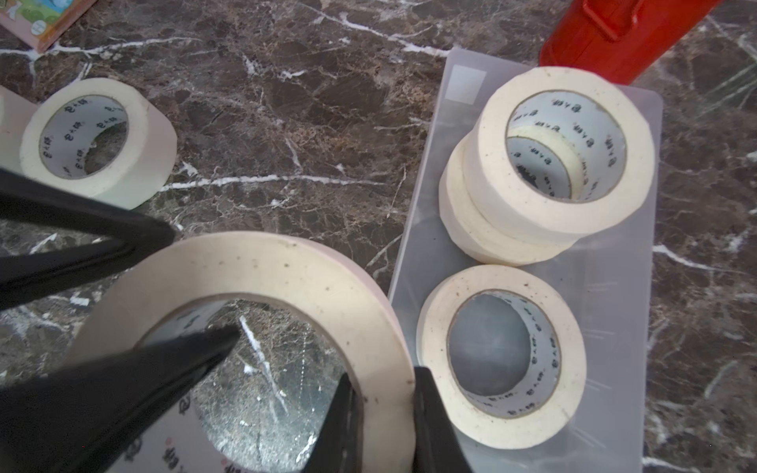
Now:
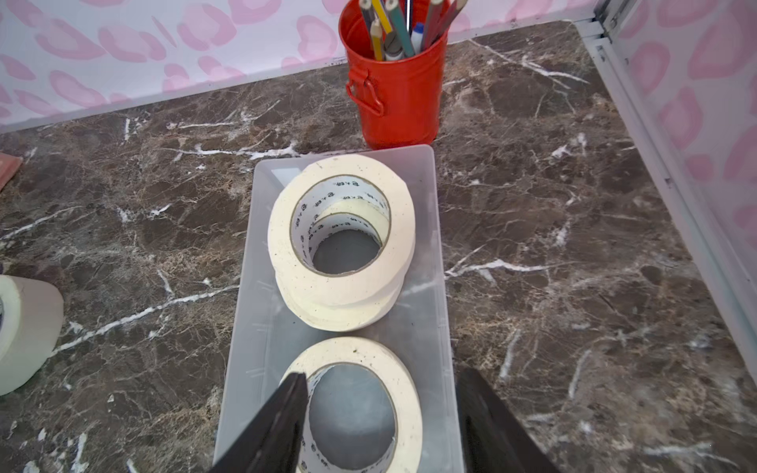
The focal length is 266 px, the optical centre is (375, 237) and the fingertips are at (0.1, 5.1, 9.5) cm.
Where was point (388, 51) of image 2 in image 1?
out of view
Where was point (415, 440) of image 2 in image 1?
[576, 387]
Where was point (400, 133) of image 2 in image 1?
[606, 72]
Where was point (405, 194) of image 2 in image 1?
[646, 137]
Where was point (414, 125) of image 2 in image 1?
[626, 67]
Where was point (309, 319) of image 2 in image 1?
[479, 237]
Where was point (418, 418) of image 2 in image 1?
[584, 368]
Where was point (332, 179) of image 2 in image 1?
[558, 94]
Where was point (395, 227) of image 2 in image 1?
[631, 169]
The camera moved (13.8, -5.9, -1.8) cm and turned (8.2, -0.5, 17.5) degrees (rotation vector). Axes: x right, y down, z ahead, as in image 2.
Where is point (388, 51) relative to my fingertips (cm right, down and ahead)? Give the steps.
In image 1: out of view, so can't triangulate
Estimated depth ≈ 19.3 cm
Right of the camera ≈ 1.0 cm
Down from the camera ≈ -12.6 cm
Offset = (right, down, depth) − fingertips = (1.0, -12.6, 19.3) − (0.1, 5.1, 9.5) = (0.9, -17.7, 9.8) cm
If I closed now, would that point be between the fingertips? no
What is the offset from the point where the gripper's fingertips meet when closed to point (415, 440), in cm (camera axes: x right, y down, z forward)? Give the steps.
In image 1: (576, 387)
Lens distortion: small
With the camera's turn undone = (576, 387) rotated by (-8.2, 0.5, -17.5) degrees = (641, 365)
Disparity in x = 641 − 415 = 226 px
Pixels from centre = 641 − 375 = 266 px
Depth = (focal length × move right − pixels from centre × move ahead) / disparity = (266 × 13.8 − 266 × (-1.8)) / 226 = (3670.8 − (-478.8)) / 226 = 4149.6 / 226 = 18.4 cm
Right of the camera ≈ 2.8 cm
Down from the camera ≈ 13.2 cm
Offset = (right, down, depth) − fingertips = (2.8, 13.2, 18.4) − (0.1, 5.1, 9.5) = (2.7, 8.1, 8.9) cm
If I closed now, would that point be between the fingertips? no
